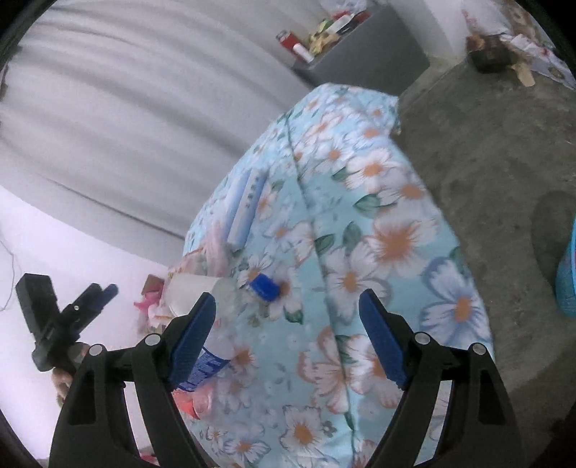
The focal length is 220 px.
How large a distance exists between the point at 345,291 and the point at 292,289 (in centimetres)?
5.9

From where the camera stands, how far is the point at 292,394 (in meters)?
0.163

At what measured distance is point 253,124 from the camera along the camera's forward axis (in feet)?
3.411

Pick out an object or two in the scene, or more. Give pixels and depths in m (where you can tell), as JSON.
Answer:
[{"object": "blue basket", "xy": [566, 273]}, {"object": "bottle", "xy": [215, 351], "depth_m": 0.220}, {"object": "cup", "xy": [187, 288], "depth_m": 0.272}, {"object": "cloth", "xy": [360, 215], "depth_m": 0.193}]

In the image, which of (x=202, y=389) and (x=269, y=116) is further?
(x=269, y=116)

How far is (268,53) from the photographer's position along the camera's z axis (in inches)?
30.53

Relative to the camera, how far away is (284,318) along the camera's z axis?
206mm

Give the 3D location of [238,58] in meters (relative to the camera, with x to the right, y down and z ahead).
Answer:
(-0.224, -0.842, 0.769)

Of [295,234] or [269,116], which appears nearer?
[295,234]

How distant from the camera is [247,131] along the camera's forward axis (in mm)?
1060

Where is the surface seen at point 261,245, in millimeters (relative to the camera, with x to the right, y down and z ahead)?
(-31, 9, 282)

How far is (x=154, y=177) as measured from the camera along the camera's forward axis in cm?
114.7

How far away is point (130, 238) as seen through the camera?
117.5 cm

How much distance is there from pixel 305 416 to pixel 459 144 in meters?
0.851

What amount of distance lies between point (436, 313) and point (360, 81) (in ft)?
3.231

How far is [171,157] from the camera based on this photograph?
3.595 ft

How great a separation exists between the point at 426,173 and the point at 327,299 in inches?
27.12

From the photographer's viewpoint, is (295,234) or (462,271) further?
(295,234)
